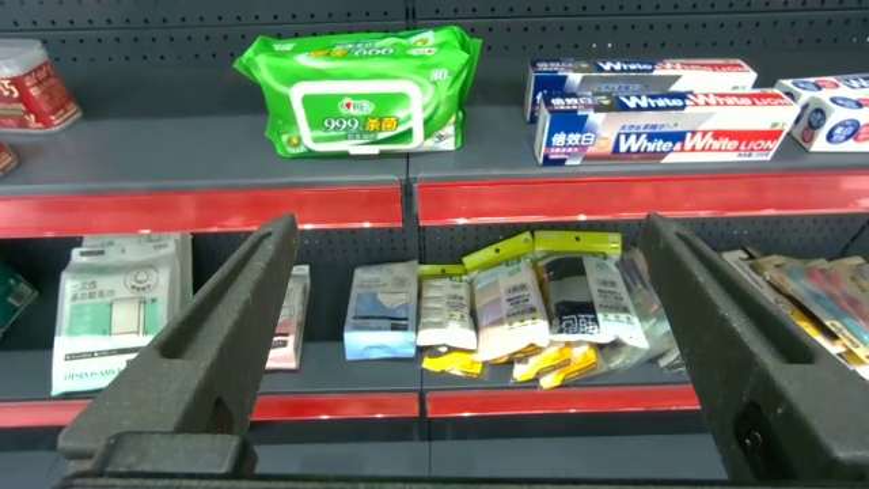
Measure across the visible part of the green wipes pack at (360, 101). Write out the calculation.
True size ≈ 11.0 cm
Edges: (357, 34), (363, 154)
Apparent size = √((363 − 357)² + (154 − 34)²) = 120 px
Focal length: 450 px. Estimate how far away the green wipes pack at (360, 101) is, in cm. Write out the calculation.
Distance = focal length × true size / apparent size = 450 × 11.0 / 120 = 41.2 cm
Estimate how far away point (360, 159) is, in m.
0.456
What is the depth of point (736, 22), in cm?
61.8
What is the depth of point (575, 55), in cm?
64.0
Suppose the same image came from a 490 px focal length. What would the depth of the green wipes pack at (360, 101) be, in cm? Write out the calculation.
Distance = focal length × true size / apparent size = 490 × 11.0 / 120 = 44.9 cm
